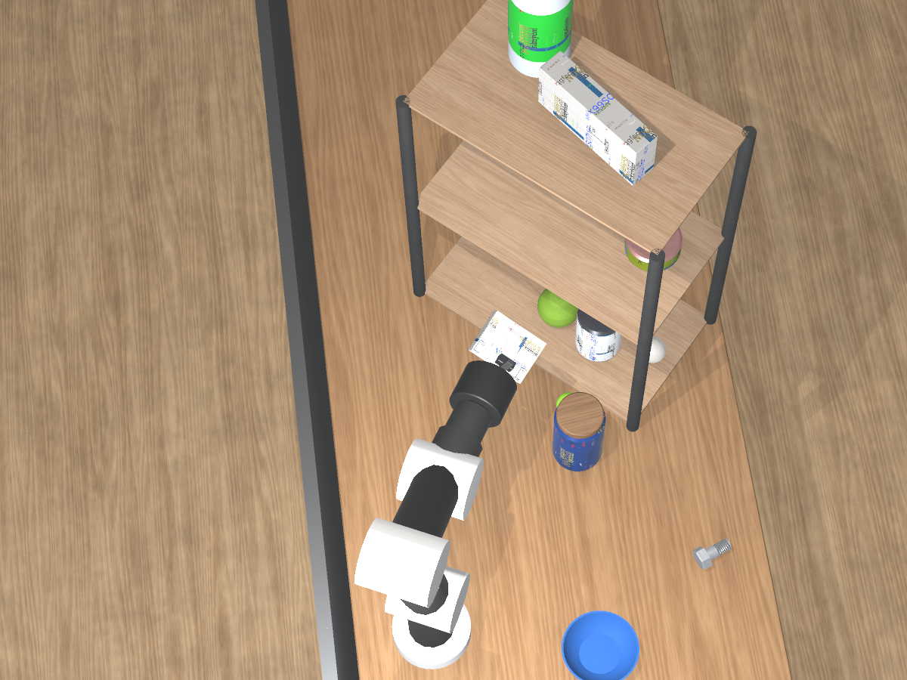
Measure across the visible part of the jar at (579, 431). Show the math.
True size ≈ 7.8 cm
Edges: (553, 430), (603, 433)
Size in the image = √((603 − 553)² + (433 − 430)²) = 50 px
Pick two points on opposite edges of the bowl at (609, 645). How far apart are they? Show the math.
True size ≈ 11.7 cm
Edges: (561, 645), (639, 645)
Size in the image = 639 − 561 = 78 px
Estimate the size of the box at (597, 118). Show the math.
True size ≈ 20.5 cm
Edges: (540, 67), (653, 168)
Size in the image = √((653 − 540)² + (168 − 67)²) = 152 px
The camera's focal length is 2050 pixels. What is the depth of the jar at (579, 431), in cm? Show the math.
Depth = focal length × true size / size in the image = 2050 × 7.8 / 50 = 319.8 cm
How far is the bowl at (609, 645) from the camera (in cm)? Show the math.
Depth = focal length × true size / size in the image = 2050 × 11.7 / 78 = 307.5 cm
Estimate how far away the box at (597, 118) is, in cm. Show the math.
Depth = focal length × true size / size in the image = 2050 × 20.5 / 152 = 276.5 cm
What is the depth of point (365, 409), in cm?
332.1
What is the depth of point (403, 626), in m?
3.131
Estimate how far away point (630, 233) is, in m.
2.766
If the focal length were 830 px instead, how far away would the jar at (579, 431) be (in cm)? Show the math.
Depth = focal length × true size / size in the image = 830 × 7.8 / 50 = 129.5 cm
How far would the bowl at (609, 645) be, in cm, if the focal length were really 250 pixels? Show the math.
Depth = focal length × true size / size in the image = 250 × 11.7 / 78 = 37.5 cm
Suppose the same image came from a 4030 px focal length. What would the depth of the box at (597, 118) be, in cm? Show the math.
Depth = focal length × true size / size in the image = 4030 × 20.5 / 152 = 543.5 cm
